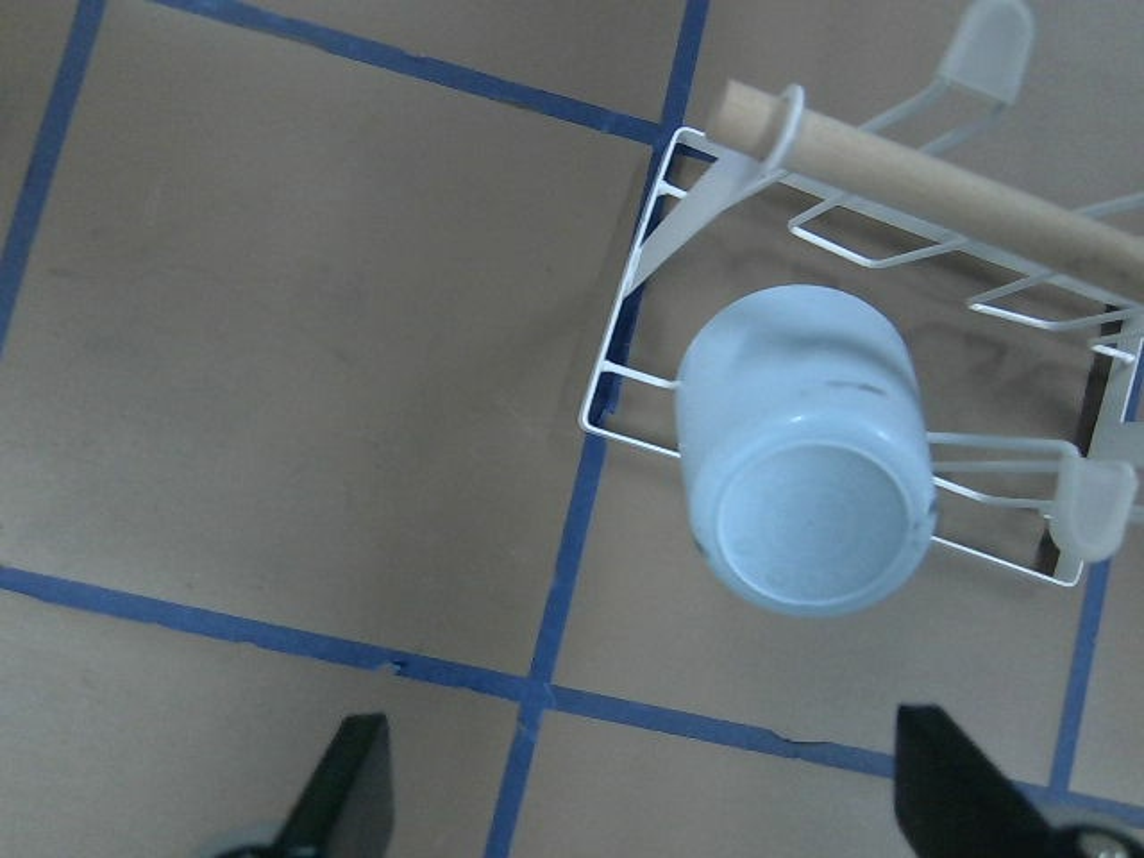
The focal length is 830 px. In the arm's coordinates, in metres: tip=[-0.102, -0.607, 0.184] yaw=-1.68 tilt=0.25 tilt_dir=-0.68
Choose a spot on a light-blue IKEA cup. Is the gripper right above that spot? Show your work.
Light-blue IKEA cup: at (805, 451)
Where the gripper would land: (547, 615)
Error right in the picture: about 0.044 m
Error up in the picture: about 0.054 m
Picture right, in the arm's axes = (cos(yaw), sin(yaw)) = (cos(-1.68), sin(-1.68)) = (-0.109, -0.994)
Picture up, in the arm's axes = (-sin(yaw), cos(yaw)) = (0.994, -0.109)
Move = error right * picture right + error up * picture up = 0.044 * (-0.109, -0.994) + 0.054 * (0.994, -0.109) = (0.049, -0.050) m
Goal = tip + move = (-0.102, -0.607) + (0.049, -0.050) = (-0.053, -0.657) m
Length of the move = sqrt(0.049^2 + (-0.050)^2) = 0.070 m
Lined up (within 0.02 m)? 0.070 >= 0.02, so no
